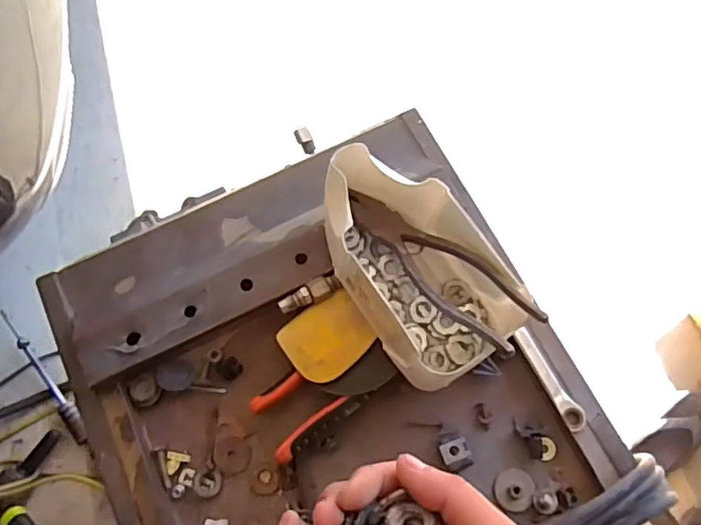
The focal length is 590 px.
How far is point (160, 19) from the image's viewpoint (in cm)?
184.0

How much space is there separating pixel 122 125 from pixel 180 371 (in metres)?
1.372

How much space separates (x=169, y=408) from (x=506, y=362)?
0.912 ft

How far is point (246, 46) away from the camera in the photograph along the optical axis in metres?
1.820

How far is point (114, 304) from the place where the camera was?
515mm

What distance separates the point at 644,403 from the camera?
4.587 feet

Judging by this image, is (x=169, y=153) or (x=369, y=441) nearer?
(x=369, y=441)

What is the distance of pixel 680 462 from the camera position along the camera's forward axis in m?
1.268

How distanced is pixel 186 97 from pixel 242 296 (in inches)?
55.67

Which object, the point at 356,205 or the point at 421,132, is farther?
the point at 421,132

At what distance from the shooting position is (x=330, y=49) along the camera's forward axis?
5.946 feet

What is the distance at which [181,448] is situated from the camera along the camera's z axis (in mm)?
471

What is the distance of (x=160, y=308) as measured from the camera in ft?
1.573

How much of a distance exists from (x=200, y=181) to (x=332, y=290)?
4.196 feet

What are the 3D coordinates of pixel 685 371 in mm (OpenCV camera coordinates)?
(785, 257, 1379)

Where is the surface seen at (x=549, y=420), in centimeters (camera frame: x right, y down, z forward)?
(15.9, 12.6, 46.8)

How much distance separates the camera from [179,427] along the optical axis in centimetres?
47.7

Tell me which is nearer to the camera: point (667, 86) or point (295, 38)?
point (667, 86)

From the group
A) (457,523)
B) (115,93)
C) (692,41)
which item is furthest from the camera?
(115,93)

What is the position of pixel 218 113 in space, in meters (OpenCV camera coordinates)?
(-0.387, -0.439, 1.727)

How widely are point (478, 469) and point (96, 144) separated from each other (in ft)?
4.982

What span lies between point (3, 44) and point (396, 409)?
119.7cm

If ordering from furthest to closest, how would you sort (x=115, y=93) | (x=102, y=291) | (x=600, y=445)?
(x=115, y=93)
(x=102, y=291)
(x=600, y=445)
